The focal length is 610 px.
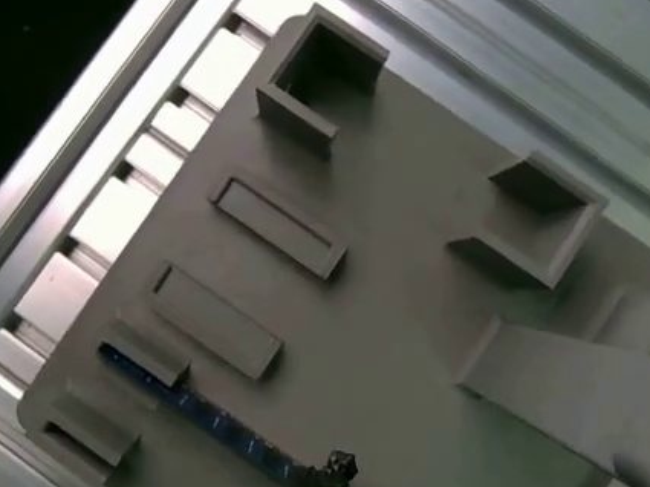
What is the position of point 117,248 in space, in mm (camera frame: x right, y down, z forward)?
(-88, 2, 250)

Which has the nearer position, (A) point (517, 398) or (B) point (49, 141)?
(A) point (517, 398)

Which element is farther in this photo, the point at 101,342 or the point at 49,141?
the point at 49,141

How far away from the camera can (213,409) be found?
0.783ft

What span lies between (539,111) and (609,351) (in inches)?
5.39

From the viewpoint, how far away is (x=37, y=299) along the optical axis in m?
0.246

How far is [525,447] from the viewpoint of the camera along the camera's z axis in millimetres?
253

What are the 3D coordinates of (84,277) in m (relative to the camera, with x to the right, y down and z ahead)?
(-0.101, 0.015, 0.248)

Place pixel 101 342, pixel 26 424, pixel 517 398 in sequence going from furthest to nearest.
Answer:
1. pixel 26 424
2. pixel 101 342
3. pixel 517 398

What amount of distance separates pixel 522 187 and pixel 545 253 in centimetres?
2.8

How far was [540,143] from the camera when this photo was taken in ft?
0.870

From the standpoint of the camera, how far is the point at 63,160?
0.824 ft

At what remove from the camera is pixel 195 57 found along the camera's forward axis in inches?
10.14

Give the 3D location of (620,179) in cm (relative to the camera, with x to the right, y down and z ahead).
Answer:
(12.6, -2.7, 26.8)

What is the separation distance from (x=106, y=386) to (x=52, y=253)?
2.40 inches

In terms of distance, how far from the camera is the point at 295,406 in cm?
24.7

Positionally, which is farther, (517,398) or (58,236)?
(58,236)

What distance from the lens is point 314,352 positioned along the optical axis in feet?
0.812

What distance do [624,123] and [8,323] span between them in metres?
0.277

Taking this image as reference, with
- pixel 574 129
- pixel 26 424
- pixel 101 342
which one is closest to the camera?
pixel 101 342

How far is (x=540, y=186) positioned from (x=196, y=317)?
13.9 centimetres

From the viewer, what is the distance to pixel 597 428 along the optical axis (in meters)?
0.140
